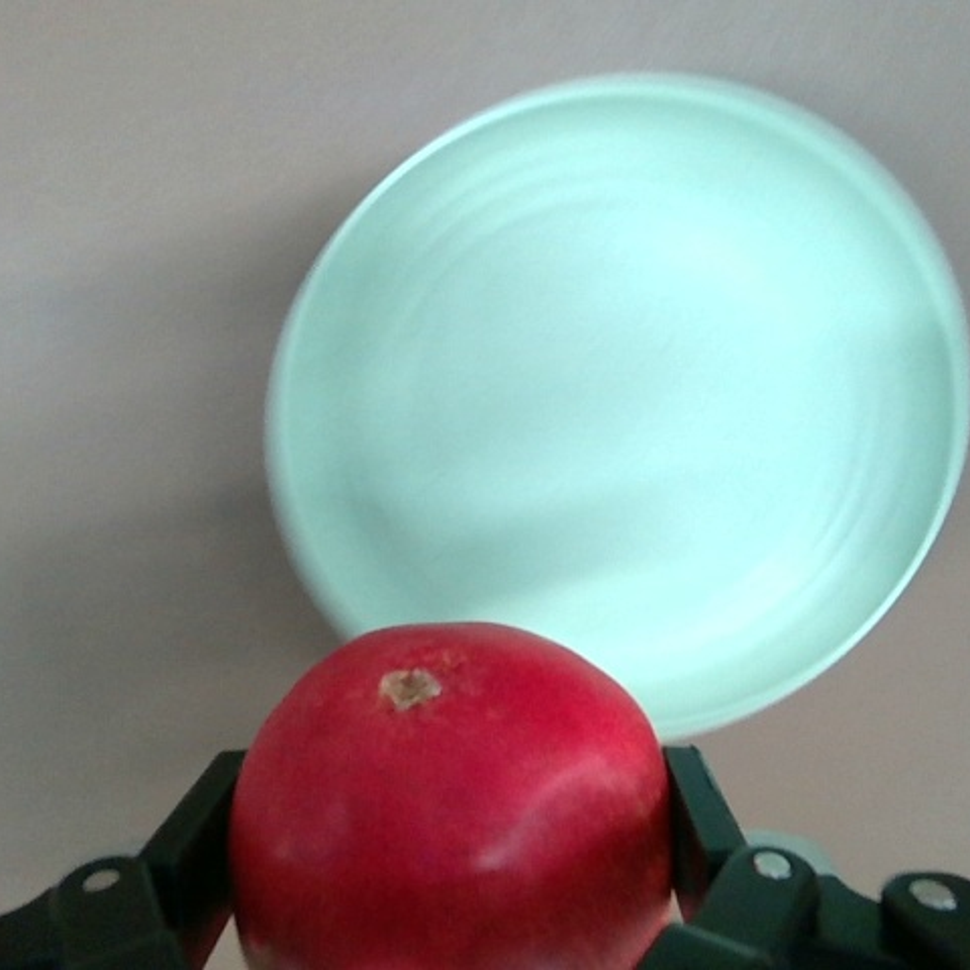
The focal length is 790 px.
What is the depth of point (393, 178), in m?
0.231
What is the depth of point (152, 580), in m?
0.302
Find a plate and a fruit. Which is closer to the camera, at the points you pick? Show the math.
Plate: pixel (621, 378), depth ~ 26.6 cm
Fruit: pixel (451, 799), depth ~ 10.3 cm
Comparison: 10.3 < 26.6
Answer: fruit
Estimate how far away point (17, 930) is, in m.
0.104
